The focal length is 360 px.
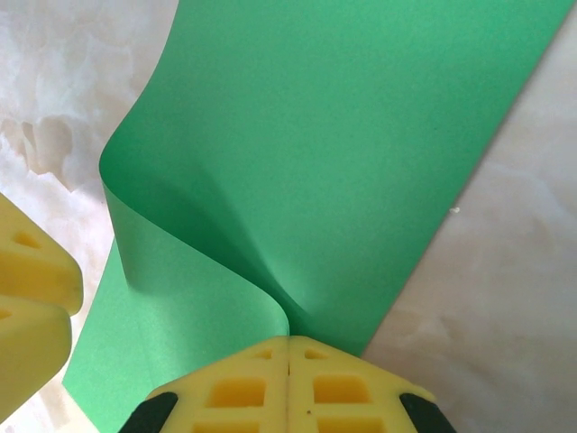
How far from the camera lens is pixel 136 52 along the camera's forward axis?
11.5 cm

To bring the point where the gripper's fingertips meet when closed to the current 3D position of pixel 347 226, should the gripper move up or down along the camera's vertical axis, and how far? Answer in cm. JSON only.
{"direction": "up", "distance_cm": 3.4}

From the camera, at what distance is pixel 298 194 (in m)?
0.091

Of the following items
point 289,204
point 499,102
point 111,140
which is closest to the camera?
point 499,102

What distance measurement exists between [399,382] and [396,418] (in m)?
0.011

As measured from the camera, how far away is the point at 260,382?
6.9 cm

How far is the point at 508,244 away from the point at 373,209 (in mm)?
28

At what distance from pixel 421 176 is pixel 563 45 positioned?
1.29 inches

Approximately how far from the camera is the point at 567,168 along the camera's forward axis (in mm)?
64

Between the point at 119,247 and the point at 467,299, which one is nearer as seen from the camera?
the point at 467,299

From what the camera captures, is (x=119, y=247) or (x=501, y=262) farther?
(x=119, y=247)

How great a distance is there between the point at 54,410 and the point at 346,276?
0.165m

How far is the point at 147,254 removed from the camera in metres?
0.119

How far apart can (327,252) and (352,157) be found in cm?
2.4

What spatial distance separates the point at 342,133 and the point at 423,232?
29 millimetres

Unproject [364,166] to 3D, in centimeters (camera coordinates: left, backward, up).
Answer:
(-1.7, -8.2, 1.2)

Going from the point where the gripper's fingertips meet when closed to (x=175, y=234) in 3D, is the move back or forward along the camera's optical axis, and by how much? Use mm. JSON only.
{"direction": "forward", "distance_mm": 21}

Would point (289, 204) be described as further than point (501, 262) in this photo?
Yes

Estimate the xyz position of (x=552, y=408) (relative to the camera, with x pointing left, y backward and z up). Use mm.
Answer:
(-51, -68, -37)

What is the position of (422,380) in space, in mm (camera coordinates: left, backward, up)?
(-30, -80, -36)

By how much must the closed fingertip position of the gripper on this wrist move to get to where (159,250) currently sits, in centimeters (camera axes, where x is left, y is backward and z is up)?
(4.3, -2.3, 2.5)

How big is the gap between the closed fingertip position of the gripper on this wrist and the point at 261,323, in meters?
0.012

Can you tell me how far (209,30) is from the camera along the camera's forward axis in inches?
3.93

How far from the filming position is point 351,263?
0.085m

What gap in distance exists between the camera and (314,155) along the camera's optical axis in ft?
0.287

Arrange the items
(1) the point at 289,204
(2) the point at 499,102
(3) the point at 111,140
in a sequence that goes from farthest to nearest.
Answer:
(3) the point at 111,140 > (1) the point at 289,204 > (2) the point at 499,102

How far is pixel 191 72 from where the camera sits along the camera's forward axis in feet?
0.342
